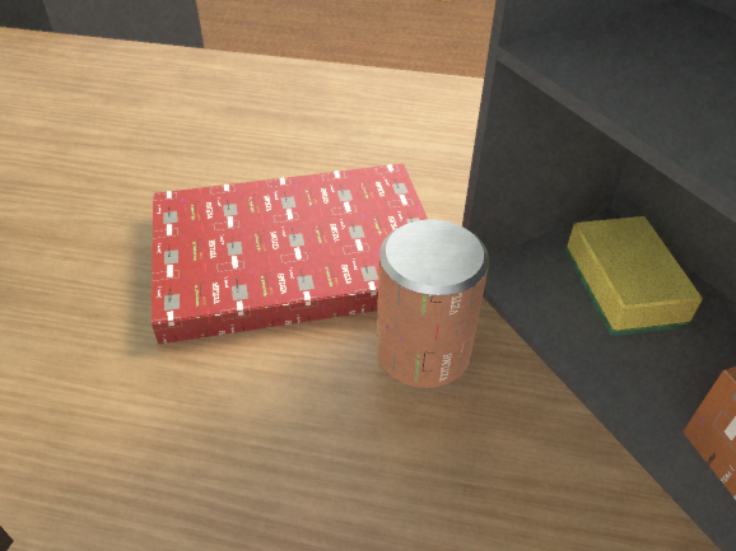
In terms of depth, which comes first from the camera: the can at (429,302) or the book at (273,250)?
can
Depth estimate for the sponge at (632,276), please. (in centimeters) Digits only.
52.1
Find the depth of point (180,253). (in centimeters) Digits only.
56.1
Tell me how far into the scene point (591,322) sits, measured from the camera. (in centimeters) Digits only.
53.2
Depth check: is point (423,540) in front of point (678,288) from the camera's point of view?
Yep
